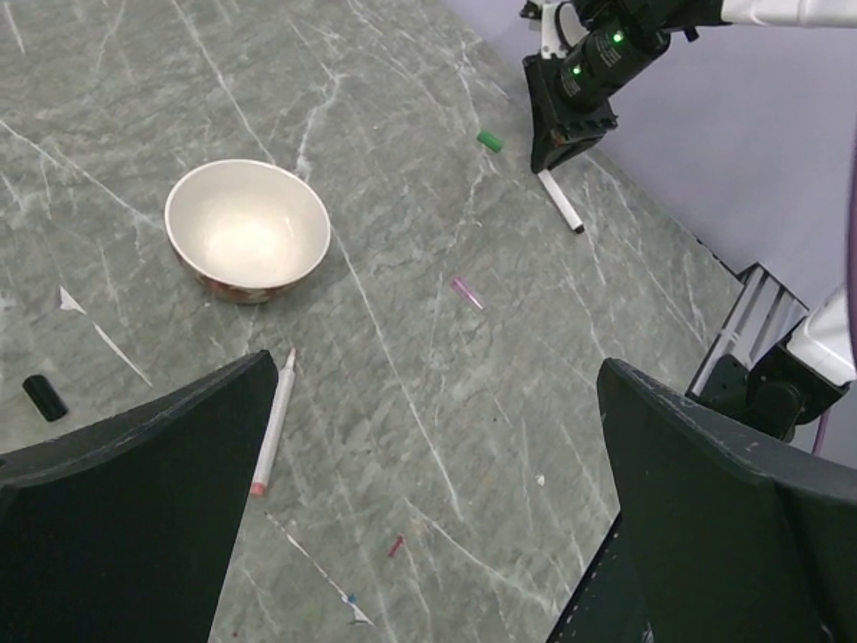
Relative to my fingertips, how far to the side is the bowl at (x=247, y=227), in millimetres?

Approximately 168 millimetres left.

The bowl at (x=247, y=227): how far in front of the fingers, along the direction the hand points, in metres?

About 0.253 metres, forward only.

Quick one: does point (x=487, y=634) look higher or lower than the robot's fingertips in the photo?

Point (x=487, y=634) is lower in the photo.

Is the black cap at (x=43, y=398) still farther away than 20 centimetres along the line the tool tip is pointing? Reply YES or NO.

NO

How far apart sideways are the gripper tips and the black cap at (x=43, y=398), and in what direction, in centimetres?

26.1 centimetres left or so.

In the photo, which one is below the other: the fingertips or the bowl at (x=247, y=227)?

In the photo, the fingertips are below the bowl at (x=247, y=227).

